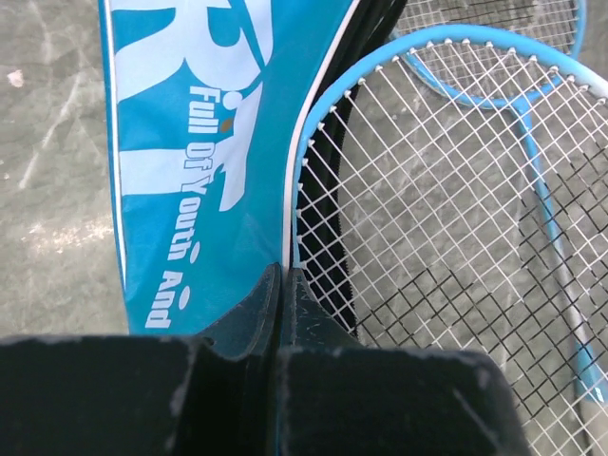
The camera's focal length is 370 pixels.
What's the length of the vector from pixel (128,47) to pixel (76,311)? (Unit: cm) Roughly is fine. approximately 17 cm
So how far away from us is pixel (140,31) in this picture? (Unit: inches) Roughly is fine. approximately 9 in
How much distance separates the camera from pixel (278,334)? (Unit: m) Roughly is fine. approximately 0.08 m
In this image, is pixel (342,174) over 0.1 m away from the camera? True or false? true
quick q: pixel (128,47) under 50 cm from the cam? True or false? true
